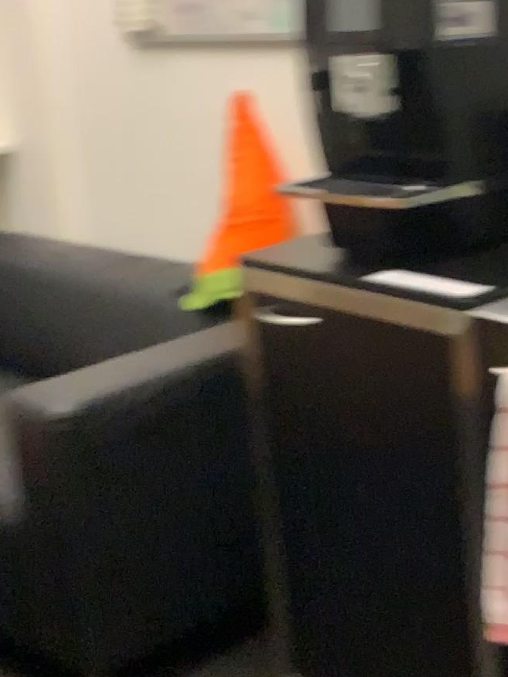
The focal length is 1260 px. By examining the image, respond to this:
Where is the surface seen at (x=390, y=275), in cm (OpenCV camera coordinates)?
(21, -10, 192)

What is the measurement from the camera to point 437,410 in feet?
6.23

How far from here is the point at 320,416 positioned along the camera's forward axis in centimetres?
201

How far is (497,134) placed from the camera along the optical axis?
6.98 ft

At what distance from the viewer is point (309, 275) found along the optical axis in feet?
6.66

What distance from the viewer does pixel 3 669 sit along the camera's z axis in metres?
2.76

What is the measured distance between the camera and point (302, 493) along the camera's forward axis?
2.13 metres

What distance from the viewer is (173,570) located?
2485 mm

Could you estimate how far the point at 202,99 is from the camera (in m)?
3.14

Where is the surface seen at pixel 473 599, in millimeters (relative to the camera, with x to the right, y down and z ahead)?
(314, 371, 1820)

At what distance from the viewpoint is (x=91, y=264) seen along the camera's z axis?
3.46 metres

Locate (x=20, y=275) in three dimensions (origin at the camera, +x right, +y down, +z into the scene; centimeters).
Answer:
(-62, -17, 346)
